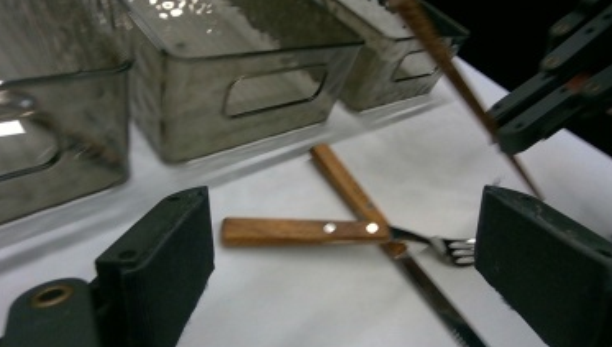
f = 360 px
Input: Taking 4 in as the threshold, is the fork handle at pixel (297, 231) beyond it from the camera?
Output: yes
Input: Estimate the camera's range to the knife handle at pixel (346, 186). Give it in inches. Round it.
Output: 10 in
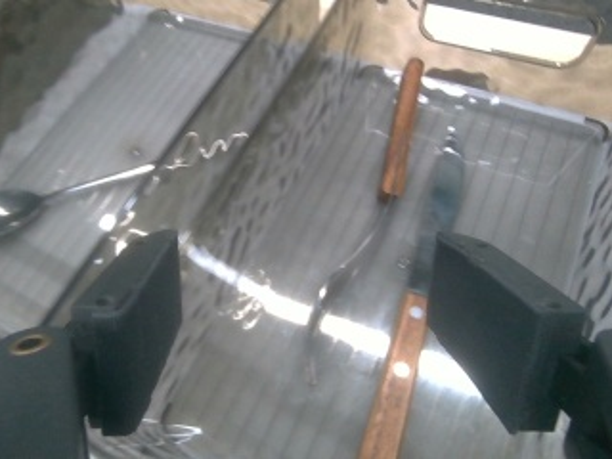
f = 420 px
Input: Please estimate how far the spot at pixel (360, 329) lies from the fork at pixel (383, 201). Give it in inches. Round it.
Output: 3 in
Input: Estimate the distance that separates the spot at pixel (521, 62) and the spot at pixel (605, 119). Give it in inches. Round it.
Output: 2 in
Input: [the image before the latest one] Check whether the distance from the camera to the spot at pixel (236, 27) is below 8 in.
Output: no
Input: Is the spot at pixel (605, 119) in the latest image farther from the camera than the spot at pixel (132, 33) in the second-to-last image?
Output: yes
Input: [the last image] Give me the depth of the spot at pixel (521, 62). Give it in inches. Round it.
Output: 10 in
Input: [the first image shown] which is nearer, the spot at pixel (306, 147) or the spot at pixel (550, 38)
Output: the spot at pixel (550, 38)
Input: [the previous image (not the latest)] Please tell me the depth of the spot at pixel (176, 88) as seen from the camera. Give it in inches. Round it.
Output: 7 in
